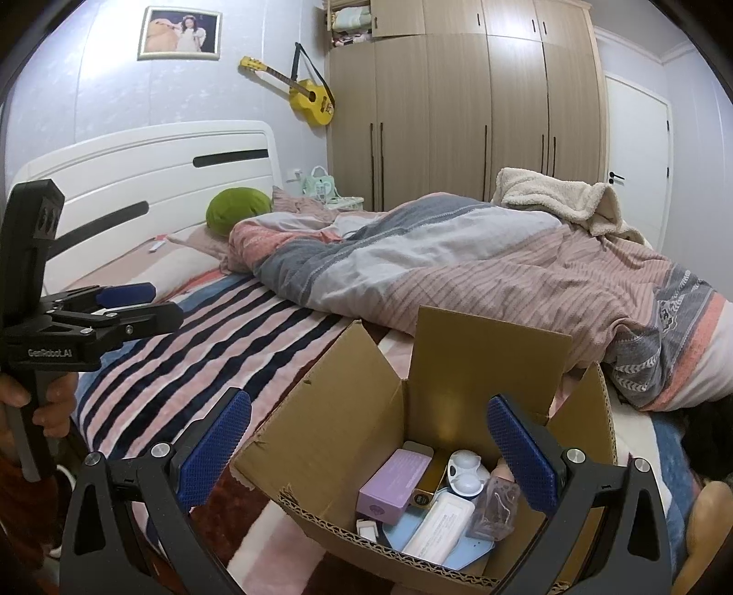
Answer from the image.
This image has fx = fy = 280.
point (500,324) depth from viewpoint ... 19.7cm.
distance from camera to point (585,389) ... 14.0cm.
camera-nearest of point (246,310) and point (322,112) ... Point (246,310).
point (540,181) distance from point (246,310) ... 85.8cm.
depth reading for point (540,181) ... 63.1cm.
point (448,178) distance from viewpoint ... 178.7cm.
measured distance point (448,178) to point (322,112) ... 107.2cm.
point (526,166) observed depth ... 149.4cm.
